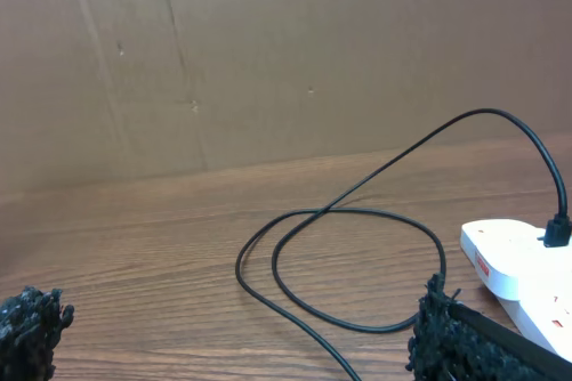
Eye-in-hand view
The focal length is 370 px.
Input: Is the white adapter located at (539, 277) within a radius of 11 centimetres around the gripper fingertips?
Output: no
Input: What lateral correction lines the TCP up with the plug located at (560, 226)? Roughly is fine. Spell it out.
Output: twenty-three centimetres to the right
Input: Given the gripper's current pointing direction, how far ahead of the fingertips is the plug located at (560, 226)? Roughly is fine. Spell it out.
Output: fifteen centimetres
